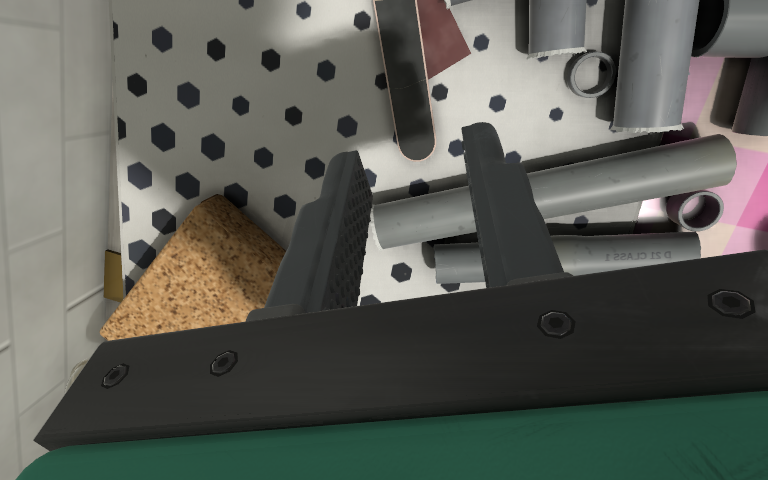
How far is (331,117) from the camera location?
8.69 inches

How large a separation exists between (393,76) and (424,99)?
1.8 centimetres

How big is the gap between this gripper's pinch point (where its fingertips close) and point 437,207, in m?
0.061

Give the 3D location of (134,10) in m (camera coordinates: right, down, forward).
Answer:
(-0.125, -0.115, 0.215)

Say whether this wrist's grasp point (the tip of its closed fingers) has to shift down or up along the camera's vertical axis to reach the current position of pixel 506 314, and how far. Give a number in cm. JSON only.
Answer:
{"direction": "down", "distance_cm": 3.7}

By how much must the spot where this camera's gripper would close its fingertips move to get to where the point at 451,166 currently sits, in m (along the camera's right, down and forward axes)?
(0.024, -0.011, 0.072)

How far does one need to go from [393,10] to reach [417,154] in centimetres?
6.6

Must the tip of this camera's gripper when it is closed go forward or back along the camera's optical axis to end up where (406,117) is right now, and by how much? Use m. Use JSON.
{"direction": "forward", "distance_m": 0.062}

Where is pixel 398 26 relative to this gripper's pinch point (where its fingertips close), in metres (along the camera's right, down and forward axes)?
(-0.004, -0.072, 0.049)

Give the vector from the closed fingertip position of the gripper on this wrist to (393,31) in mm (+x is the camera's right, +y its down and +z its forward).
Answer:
(-6, -70, 50)

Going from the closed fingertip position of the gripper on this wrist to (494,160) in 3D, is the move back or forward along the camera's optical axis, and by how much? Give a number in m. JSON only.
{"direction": "back", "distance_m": 0.032}

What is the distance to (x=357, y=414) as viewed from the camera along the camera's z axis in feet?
0.182

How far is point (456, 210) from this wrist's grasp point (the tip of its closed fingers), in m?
0.063

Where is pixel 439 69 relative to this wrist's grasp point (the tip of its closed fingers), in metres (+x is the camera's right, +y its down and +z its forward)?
(0.016, -0.055, 0.056)

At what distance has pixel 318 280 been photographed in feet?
0.325

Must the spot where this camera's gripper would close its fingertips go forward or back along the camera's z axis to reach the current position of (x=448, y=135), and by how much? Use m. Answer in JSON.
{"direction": "forward", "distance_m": 0.067}

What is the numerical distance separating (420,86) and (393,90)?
0.043ft

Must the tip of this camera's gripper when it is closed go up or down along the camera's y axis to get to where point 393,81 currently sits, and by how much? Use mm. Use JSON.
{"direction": "up", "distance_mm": 50}

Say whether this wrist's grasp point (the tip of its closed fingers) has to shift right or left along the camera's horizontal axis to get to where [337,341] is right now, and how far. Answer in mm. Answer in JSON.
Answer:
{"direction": "left", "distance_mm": 18}

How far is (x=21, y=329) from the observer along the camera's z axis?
0.481m
